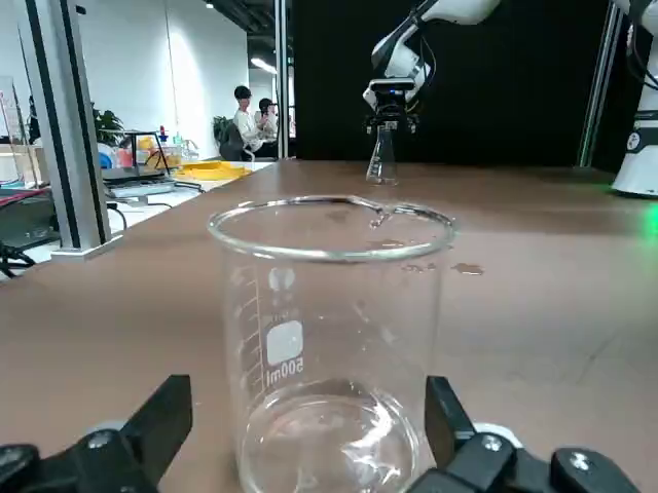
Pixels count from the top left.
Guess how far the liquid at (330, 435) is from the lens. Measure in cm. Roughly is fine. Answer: 18 centimeters
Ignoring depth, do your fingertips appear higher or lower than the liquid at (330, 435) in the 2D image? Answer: higher
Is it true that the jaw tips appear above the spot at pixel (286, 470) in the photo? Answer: yes
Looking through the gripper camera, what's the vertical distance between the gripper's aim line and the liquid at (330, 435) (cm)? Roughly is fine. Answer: down: 3 centimeters
